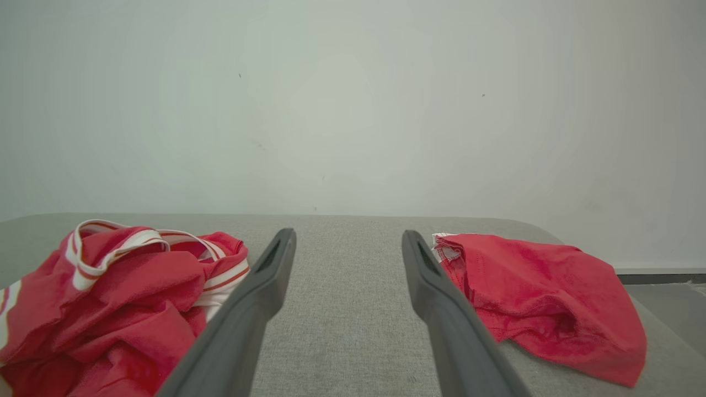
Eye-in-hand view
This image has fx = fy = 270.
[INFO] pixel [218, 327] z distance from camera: 0.07 m
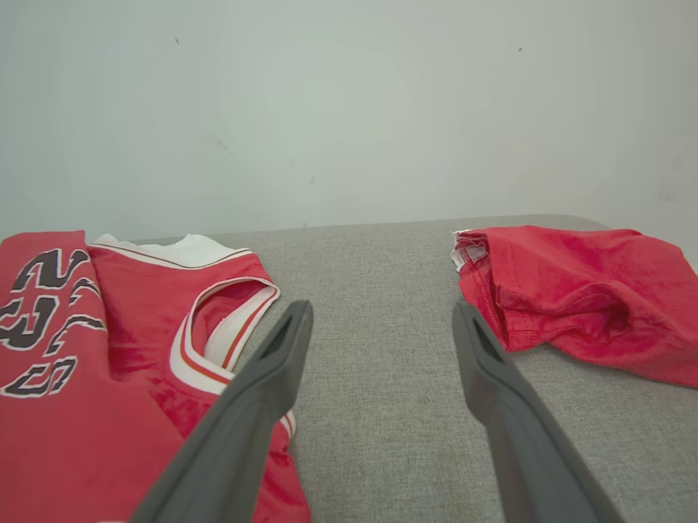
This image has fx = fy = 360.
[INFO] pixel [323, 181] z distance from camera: 0.72 m
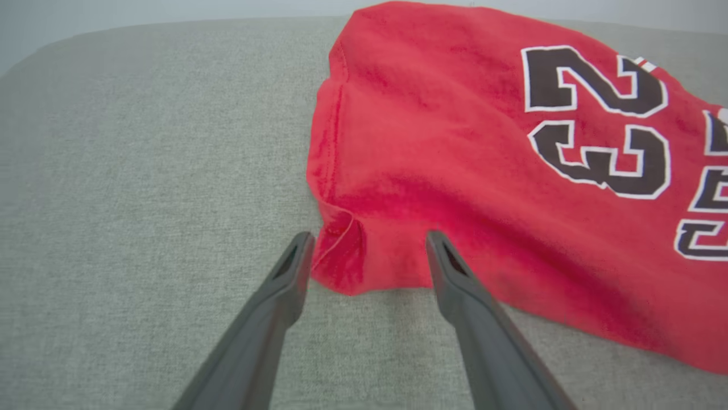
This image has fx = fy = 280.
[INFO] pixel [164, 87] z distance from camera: 0.23 m
